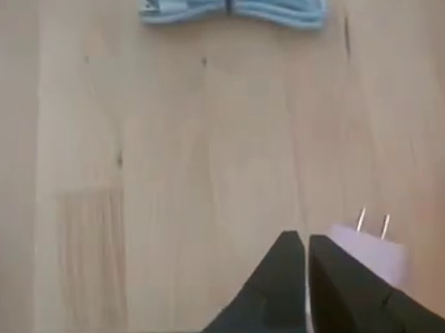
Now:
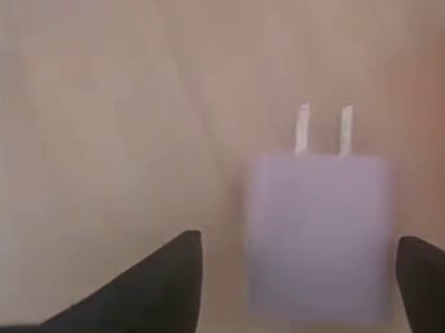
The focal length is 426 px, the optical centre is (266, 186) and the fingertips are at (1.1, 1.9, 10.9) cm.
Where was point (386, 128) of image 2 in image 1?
[409, 234]
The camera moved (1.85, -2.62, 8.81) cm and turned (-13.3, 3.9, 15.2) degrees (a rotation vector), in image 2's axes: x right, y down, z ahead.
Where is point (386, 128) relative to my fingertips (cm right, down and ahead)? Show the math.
Same point in image 1: (409, 234)
Lens distortion: small
Without the rotation = (409, 234) rotated by (13.3, -3.9, -15.2) degrees = (373, 101)
Parallax in y = 101 - 128 = -27 px
Pixels from centre = 101 - 186 = -85 px
Depth = (focal length × move down - pixels from centre × move ahead) / parallax = (426 × (-2.62) - (-85) × 8.81) / (-27) = (-1116.12 - (-748.85)) / (-27) = -367.27 / (-27) = 13.6 cm
Right of the camera = (x - centre x) × depth / focal length = (386 - 266) × 13.6 / 426 = 3.8 cm
Down from the camera = (y - centre y) × depth / focal length = (128 - 186) × 13.6 / 426 = -1.9 cm
From the fingertips = (right, down, depth) - fingertips = (3.8, -1.9, 13.6) - (1.1, 1.9, 10.9) = (2.7, -3.8, 2.7) cm
Would closing now pinch that exact spot? no
